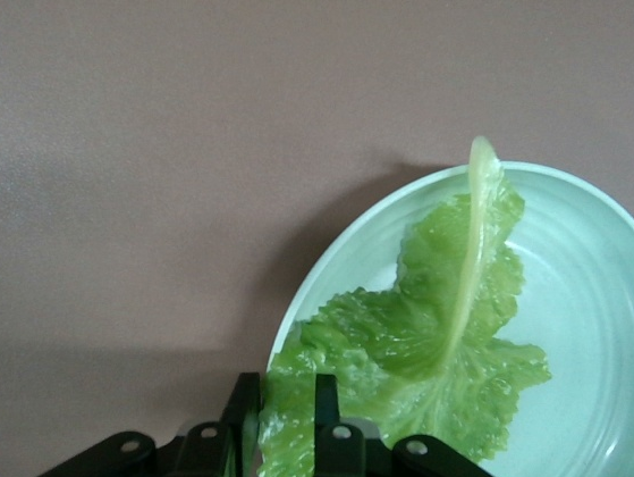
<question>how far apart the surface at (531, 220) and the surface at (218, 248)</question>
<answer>Between the surface at (531, 220) and the surface at (218, 248), the distance is 13.4 centimetres.</answer>
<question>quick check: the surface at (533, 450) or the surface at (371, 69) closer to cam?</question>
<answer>For the surface at (533, 450) versus the surface at (371, 69), closer to the camera is the surface at (371, 69).</answer>
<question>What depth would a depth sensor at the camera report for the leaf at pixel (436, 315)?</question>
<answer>The leaf at pixel (436, 315) lies at roughly 17.6 centimetres from the camera.</answer>
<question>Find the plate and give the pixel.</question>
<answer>(617, 315)</answer>
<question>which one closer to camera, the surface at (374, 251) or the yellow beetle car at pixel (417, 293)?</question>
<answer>I can't see the yellow beetle car here.</answer>
